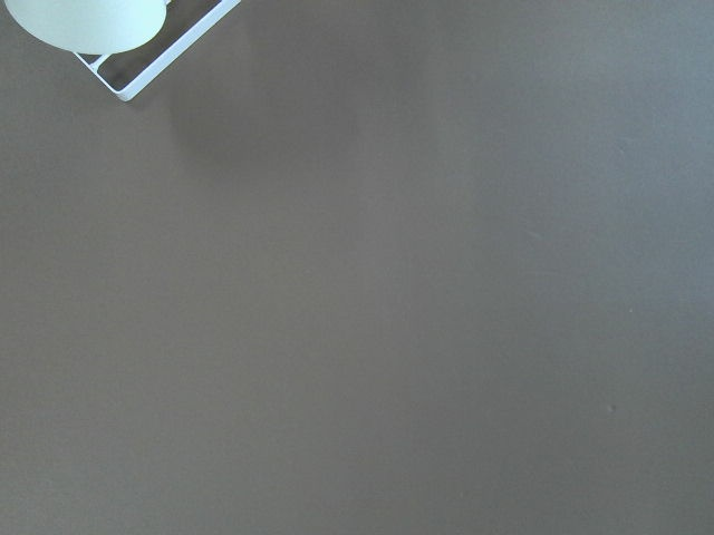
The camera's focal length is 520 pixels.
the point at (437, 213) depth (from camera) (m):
0.364
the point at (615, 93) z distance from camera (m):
0.382
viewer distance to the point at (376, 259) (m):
0.358
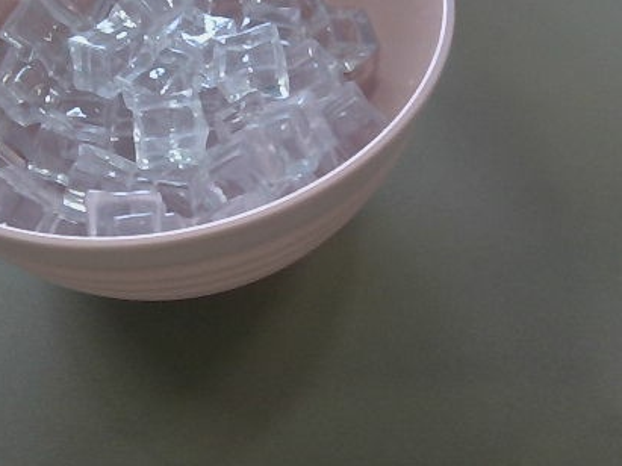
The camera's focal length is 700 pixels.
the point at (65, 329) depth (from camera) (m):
0.280
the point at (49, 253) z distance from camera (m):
0.184
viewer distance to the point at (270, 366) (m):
0.277
